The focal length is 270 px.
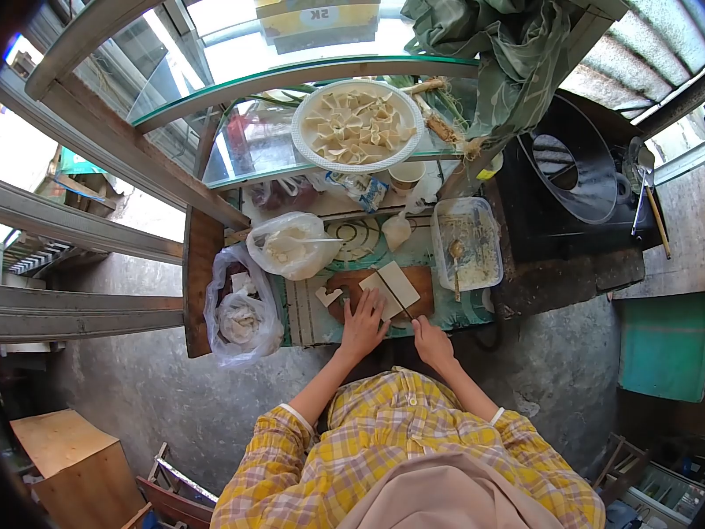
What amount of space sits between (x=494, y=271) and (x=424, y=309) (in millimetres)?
183

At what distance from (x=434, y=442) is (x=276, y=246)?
42.2 centimetres

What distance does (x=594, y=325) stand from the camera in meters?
1.365

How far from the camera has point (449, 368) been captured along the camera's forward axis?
446mm

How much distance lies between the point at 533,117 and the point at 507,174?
47.8cm

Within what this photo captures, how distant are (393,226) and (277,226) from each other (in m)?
0.260

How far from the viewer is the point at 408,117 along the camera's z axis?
1.310 feet

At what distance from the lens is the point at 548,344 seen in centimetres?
134.3

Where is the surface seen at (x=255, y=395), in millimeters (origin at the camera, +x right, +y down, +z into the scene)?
(-546, 716, 1305)

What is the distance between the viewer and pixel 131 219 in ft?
4.614

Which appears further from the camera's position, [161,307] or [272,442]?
[161,307]

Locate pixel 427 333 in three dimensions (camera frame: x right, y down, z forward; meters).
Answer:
(0.146, 0.137, 0.508)

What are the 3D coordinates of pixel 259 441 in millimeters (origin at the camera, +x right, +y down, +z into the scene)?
(-129, 235, 291)

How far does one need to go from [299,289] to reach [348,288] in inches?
4.37

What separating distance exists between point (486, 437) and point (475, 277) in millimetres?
416

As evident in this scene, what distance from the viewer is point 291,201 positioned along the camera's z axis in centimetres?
55.7

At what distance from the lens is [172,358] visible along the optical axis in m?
1.327

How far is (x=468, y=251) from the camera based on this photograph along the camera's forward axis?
24.10 inches

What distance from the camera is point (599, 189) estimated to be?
0.481 meters
